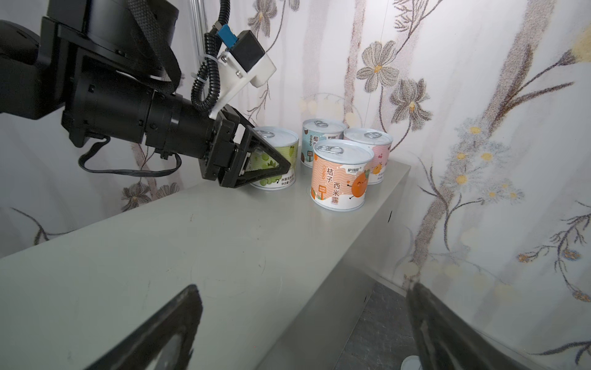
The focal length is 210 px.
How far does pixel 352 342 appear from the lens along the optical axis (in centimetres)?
45.3

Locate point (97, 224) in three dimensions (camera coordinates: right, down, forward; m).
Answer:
(-0.205, 0.044, 0.207)

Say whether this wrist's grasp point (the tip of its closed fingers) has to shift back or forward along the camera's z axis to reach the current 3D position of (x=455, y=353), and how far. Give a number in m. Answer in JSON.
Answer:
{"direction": "back", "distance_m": 0.029}

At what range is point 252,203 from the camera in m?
0.259

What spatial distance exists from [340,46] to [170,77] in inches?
16.93

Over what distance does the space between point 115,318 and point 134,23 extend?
0.205m

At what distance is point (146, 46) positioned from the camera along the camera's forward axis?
17.8cm

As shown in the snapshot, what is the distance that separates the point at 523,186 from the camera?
0.399 metres

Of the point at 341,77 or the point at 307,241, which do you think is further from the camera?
the point at 341,77

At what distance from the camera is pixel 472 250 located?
0.480 meters

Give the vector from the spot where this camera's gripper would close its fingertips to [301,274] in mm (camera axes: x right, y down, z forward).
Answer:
(0, 27, 83)

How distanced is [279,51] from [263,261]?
22.79 inches

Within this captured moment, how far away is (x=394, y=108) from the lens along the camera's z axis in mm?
481

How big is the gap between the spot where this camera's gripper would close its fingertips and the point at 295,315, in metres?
0.067

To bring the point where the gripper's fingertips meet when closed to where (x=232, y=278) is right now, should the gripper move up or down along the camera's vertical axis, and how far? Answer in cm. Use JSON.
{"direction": "down", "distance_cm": 2.6}

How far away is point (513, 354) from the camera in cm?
47.0

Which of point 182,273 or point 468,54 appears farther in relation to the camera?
point 468,54

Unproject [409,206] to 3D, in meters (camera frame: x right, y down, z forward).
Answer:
(0.269, 0.068, 0.531)

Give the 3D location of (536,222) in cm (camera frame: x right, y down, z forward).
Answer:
(45.3, 8.3, 40.3)

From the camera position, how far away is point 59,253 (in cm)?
17.6

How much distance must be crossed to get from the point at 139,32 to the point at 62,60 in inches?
2.31

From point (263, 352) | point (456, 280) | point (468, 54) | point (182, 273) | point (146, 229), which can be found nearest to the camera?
point (263, 352)

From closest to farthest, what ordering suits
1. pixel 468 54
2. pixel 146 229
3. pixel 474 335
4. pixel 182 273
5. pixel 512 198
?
1. pixel 474 335
2. pixel 182 273
3. pixel 146 229
4. pixel 468 54
5. pixel 512 198

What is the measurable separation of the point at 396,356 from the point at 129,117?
59.0 cm

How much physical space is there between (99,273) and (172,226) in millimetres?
62

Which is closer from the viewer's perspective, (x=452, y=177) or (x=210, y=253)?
(x=210, y=253)

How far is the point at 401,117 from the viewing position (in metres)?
0.479
